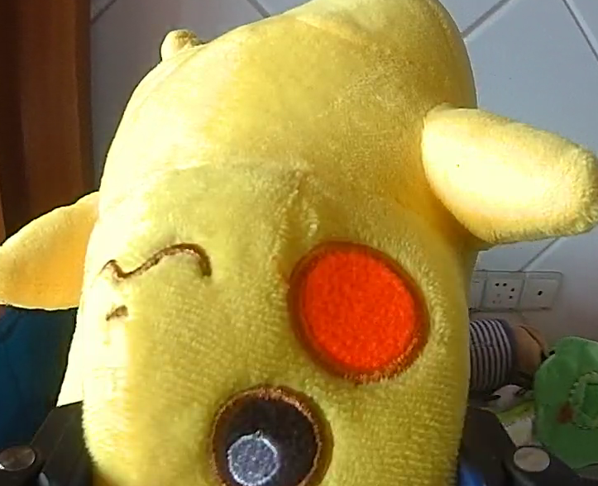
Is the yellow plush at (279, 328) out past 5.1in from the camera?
no
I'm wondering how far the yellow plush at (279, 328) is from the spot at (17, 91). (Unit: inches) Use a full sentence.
distance from the spot at (17, 91) to the yellow plush at (279, 328) is roughly 28.7in
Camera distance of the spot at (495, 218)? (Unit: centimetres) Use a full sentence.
From where the picture was taken, the spot at (495, 218) is about 8.7cm away.
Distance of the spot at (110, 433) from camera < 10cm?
yes
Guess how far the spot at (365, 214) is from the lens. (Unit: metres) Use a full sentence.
The spot at (365, 214) sits 0.087m from the camera.
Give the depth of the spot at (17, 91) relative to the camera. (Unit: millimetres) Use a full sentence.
The camera is separated from the spot at (17, 91) by 639mm.
